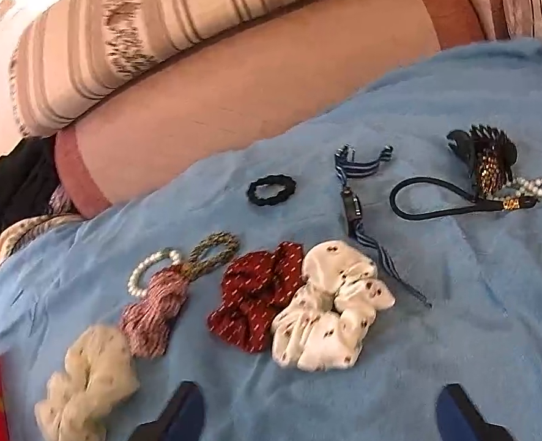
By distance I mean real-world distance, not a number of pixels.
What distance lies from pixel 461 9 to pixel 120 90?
0.581 metres

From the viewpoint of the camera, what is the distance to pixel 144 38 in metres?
0.494

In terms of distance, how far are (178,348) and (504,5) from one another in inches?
26.72

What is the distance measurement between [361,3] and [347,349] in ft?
1.728

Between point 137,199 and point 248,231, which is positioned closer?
point 248,231

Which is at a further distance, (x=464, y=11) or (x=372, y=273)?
(x=464, y=11)

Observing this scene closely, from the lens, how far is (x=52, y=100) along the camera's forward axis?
530 mm

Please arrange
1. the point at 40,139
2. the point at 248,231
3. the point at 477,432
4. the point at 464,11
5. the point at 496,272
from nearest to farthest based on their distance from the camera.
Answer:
the point at 477,432, the point at 496,272, the point at 248,231, the point at 464,11, the point at 40,139

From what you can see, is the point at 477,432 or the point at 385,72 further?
the point at 385,72

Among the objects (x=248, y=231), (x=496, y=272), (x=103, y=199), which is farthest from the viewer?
(x=103, y=199)

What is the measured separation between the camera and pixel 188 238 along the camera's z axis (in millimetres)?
413

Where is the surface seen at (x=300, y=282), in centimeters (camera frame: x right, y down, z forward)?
(2.1, 4.4, 26.6)

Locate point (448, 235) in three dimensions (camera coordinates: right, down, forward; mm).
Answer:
(130, 8, 254)

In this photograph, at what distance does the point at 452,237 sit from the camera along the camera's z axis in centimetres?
25.1

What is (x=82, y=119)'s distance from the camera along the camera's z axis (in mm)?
606

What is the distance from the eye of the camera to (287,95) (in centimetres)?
56.8

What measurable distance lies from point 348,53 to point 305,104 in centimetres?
10.7

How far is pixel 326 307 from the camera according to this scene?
23.6 cm

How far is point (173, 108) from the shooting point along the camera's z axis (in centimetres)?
57.9

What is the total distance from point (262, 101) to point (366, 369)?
46.0 centimetres

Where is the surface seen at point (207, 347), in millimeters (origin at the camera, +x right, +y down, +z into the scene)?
(-52, 99, 284)

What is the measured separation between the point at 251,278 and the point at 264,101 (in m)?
0.377

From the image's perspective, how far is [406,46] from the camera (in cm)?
52.6
